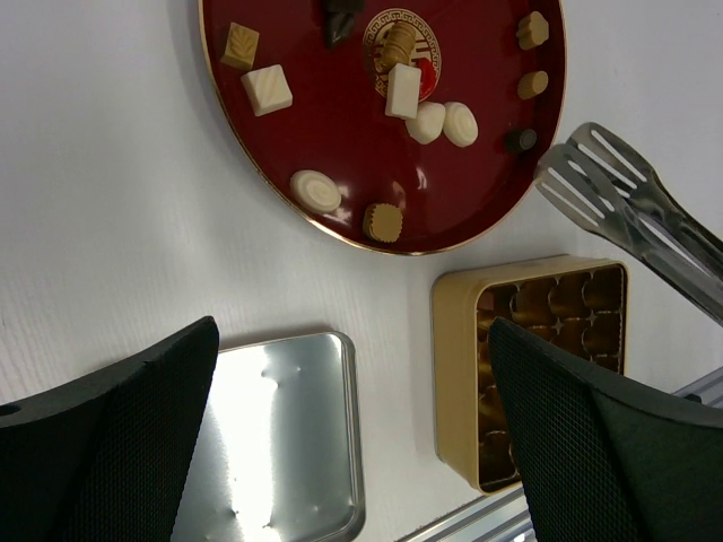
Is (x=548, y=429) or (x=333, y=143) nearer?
(x=548, y=429)

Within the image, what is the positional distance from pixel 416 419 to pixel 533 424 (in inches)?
11.49

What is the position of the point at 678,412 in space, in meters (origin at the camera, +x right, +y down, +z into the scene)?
(0.051, 0.023, 0.071)

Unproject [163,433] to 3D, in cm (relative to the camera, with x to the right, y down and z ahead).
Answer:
(-4.9, 3.9, 10.7)

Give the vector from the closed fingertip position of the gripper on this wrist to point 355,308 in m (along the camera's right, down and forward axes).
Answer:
(-0.002, 0.010, 0.201)

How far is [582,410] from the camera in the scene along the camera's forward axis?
89mm

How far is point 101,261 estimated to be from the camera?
270 mm

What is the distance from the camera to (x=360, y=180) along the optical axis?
0.336 m

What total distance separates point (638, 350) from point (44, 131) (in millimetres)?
601

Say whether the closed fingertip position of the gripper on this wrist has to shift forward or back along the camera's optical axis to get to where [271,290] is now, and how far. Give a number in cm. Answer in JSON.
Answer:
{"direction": "forward", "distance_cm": 17.0}

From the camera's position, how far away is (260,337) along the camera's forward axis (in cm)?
32.0

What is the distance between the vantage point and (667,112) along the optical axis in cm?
48.7

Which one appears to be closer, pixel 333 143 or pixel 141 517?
pixel 141 517

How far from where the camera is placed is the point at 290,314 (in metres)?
0.328

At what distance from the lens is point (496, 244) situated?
405 mm

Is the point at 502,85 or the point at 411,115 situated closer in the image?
the point at 411,115

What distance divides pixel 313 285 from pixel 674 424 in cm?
28.2

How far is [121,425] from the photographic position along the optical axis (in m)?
0.088

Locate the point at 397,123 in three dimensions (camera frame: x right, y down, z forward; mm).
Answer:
(27, -116, 343)

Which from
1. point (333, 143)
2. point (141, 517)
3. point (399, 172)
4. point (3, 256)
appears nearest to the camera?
point (141, 517)

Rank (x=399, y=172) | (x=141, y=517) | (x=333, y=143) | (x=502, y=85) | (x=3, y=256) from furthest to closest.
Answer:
(x=502, y=85), (x=399, y=172), (x=333, y=143), (x=3, y=256), (x=141, y=517)

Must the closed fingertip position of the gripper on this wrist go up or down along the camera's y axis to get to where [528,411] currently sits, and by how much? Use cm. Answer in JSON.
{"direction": "down", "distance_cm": 1.8}

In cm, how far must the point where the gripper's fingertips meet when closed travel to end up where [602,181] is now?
18.7

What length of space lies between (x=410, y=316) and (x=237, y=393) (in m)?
0.150

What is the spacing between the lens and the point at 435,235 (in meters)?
0.365

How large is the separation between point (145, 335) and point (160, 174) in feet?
0.342

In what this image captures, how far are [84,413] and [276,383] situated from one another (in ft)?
0.842
